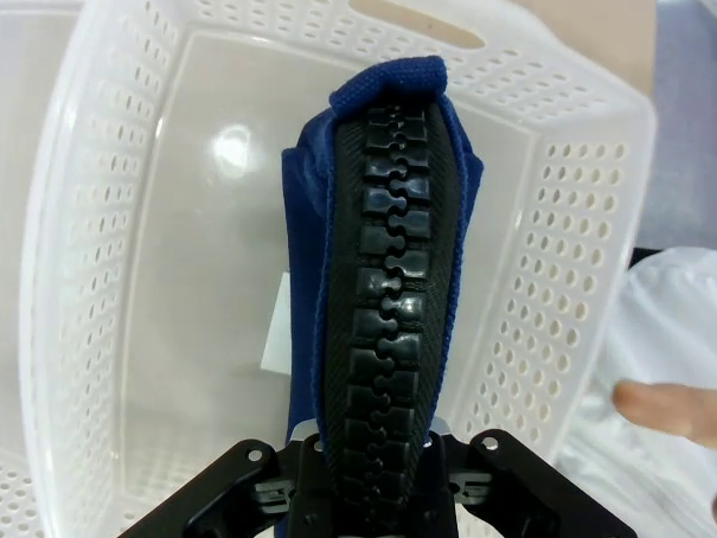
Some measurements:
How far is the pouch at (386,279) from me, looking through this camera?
I'd say 75 millimetres.
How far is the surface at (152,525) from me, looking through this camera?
I'd say 73 millimetres.
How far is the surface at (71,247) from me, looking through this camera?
I'd say 127 millimetres.
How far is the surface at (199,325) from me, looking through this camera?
I'd say 198 millimetres.
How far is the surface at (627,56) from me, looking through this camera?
I'd say 217 millimetres.
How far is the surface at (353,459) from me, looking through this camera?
I'd say 80 millimetres.
